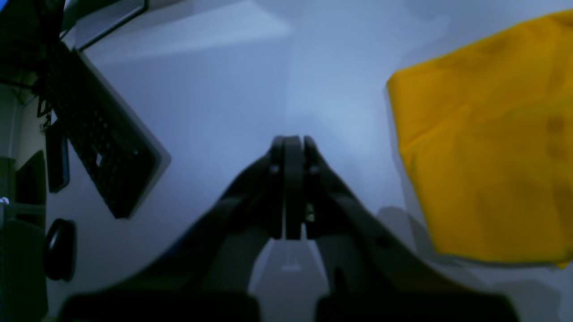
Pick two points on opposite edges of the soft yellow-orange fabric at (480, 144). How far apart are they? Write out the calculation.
True span ~ 16.6 cm
Edges: (480, 41), (480, 259)
Span in the image = 259 - 41 = 218 px
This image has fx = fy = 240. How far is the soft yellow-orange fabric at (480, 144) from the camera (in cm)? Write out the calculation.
Distance = focal length * true span / span in the image = 240 * 16.6 / 218 = 18.3 cm
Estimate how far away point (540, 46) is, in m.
0.169
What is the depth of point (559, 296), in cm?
15.7
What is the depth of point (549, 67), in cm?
16.6
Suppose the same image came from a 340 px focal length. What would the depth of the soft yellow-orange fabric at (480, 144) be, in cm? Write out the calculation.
Distance = focal length * true span / span in the image = 340 * 16.6 / 218 = 25.9 cm
